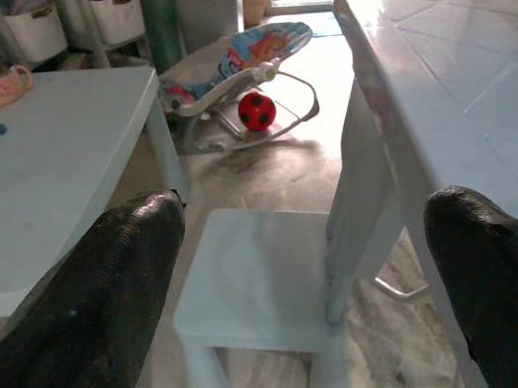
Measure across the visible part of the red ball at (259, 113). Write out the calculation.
Physical size ~ 14.4 cm
Edges: (243, 97), (270, 124)
Size in the image = sqrt((270 - 243)**2 + (124 - 97)**2) = 38 px
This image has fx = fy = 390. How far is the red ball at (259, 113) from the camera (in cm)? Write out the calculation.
Depth = focal length * physical size / size in the image = 390 * 14.4 / 38 = 147.8 cm
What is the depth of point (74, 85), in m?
0.941
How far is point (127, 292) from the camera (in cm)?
6.8
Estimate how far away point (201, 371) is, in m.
0.704
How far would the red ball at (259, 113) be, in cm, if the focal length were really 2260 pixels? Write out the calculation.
Depth = focal length * physical size / size in the image = 2260 * 14.4 / 38 = 856.4 cm
